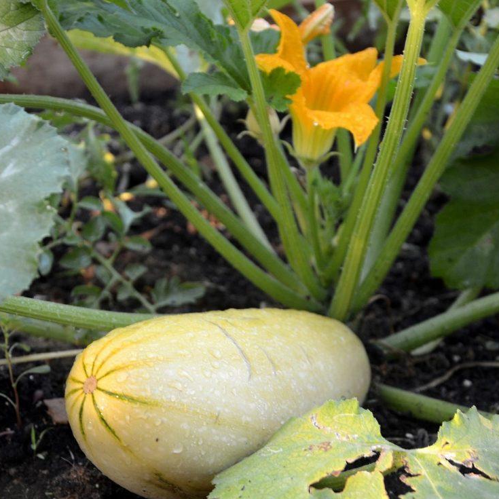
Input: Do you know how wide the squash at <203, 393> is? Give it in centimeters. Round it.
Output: 11 cm
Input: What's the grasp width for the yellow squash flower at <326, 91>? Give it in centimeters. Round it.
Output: 12 cm
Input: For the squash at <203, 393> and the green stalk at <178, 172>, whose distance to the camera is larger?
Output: the green stalk
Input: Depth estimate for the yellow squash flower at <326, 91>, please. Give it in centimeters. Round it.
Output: 101 cm
